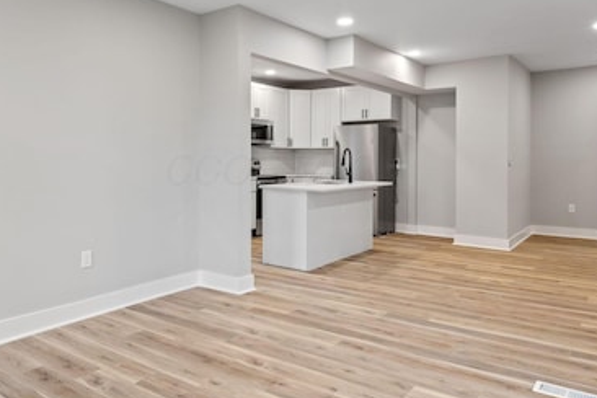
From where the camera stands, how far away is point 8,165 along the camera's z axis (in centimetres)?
309

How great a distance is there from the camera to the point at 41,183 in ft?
10.8

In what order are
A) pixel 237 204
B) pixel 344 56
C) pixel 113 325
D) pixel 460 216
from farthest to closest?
pixel 460 216 → pixel 344 56 → pixel 237 204 → pixel 113 325

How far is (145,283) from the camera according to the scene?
4112mm

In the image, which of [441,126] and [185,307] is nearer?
[185,307]

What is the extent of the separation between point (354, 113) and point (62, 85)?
5105mm

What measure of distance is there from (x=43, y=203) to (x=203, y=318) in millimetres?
1436

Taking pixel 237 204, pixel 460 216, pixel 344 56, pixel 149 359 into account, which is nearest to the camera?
pixel 149 359

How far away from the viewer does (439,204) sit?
25.6ft

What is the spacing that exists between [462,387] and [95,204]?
2805 millimetres

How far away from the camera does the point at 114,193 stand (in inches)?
150

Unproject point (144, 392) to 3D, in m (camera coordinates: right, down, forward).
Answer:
(-0.80, 0.99, 2.49)

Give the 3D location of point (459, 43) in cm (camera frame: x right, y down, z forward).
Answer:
(193, -190, 585)

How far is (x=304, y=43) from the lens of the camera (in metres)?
5.11

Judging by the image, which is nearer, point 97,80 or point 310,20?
point 97,80

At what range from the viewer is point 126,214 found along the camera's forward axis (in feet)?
12.8

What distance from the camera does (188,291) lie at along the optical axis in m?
4.41

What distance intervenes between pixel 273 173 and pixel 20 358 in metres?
5.75

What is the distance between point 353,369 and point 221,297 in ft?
5.62

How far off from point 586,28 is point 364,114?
317 centimetres

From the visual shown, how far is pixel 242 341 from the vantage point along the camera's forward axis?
322 cm

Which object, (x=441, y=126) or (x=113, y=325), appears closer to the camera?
(x=113, y=325)

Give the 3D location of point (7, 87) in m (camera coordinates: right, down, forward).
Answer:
(-1.94, -0.75, 3.04)
